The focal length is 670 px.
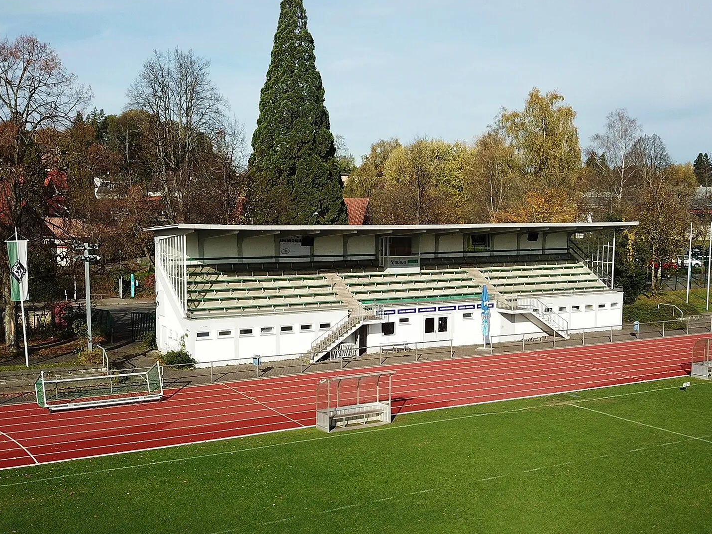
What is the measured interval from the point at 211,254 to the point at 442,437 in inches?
716

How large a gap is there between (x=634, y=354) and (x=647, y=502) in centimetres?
1949

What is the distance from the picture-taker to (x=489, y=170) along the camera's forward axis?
6407cm

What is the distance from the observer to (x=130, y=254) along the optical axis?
50.6 meters

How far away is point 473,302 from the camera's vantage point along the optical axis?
35.8 metres

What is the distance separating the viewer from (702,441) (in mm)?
18771

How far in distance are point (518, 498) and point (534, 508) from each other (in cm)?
58

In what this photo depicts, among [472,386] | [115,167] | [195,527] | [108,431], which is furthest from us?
[115,167]

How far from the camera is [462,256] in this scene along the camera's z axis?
40063 mm

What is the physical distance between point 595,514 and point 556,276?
28224mm

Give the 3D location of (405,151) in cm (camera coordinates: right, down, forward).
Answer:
(545, -1280, 7371)

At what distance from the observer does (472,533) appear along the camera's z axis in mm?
13006

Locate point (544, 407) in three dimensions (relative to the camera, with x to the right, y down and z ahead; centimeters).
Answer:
(651, 487, 2291)

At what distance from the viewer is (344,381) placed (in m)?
25.5

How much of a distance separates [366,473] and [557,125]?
5258 cm

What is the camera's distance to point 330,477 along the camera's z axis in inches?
635

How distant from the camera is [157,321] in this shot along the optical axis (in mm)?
35150

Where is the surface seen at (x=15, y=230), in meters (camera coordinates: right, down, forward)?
(-15.18, -1.64, 30.13)

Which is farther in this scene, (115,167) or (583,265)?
(115,167)

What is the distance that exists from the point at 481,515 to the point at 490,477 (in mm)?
2274

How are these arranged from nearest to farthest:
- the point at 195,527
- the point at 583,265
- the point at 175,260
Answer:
the point at 195,527
the point at 175,260
the point at 583,265

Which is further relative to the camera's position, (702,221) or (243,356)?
(702,221)
